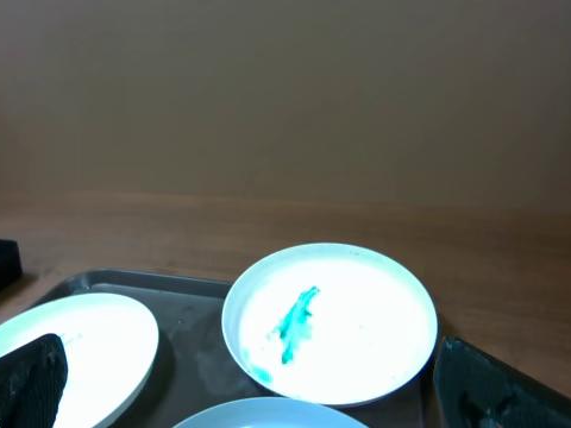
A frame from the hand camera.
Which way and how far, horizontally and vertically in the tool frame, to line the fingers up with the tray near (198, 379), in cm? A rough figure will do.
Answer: left 5 and down 19
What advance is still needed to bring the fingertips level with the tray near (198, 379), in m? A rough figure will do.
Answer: 0.16
